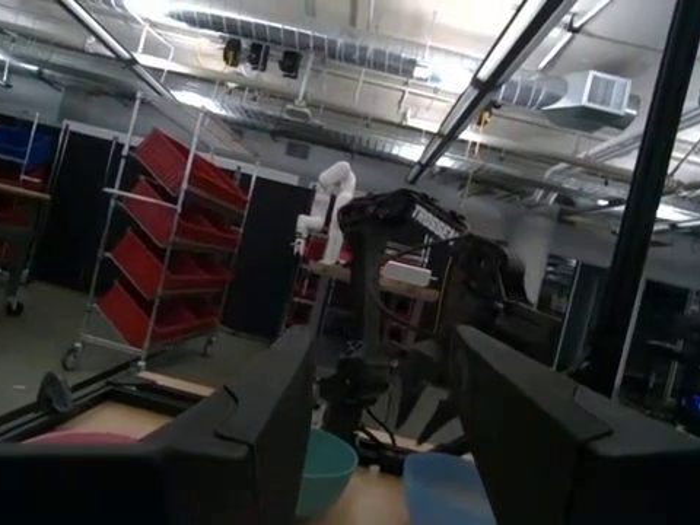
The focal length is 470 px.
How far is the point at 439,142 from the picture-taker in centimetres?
406.0

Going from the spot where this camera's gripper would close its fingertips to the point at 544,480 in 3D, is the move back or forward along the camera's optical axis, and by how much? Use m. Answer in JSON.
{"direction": "back", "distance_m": 0.041}

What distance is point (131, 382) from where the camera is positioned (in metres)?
0.779

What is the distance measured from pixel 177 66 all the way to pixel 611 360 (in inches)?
170.56

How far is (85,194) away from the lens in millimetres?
4322

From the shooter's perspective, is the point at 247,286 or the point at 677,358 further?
the point at 677,358

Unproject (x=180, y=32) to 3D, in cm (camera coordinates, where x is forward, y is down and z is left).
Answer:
(399.3, -195.8, 145.0)

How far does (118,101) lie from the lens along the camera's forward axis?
478.0 centimetres

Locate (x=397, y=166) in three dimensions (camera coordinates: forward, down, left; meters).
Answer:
(5.022, -1.011, -0.499)

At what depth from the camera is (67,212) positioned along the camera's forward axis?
4.296 metres

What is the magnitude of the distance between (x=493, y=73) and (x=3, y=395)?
303.3 centimetres

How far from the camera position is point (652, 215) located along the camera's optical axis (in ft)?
2.173

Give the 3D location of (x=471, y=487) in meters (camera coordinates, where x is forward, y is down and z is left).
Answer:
(0.639, 0.307, -0.166)

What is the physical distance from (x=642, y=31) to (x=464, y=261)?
9.958 feet

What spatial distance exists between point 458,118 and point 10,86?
14.507ft

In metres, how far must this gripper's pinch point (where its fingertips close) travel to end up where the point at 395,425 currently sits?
0.573

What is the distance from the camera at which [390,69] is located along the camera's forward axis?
11.390 feet

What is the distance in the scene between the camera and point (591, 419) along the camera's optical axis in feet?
0.212

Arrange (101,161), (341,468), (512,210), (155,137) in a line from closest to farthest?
(341,468), (155,137), (101,161), (512,210)

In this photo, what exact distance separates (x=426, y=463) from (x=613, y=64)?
3.409m

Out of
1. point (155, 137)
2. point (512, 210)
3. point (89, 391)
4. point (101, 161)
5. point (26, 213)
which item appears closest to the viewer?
point (89, 391)

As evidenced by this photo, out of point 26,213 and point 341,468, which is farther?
point 26,213

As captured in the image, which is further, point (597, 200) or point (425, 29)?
point (597, 200)

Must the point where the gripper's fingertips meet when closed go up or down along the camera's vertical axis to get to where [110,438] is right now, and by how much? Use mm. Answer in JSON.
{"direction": "down", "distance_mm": 160}

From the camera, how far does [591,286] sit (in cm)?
493.9

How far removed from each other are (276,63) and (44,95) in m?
2.514

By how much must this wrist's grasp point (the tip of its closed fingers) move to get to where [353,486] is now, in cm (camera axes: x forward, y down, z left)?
(54.4, 29.3, 0.4)
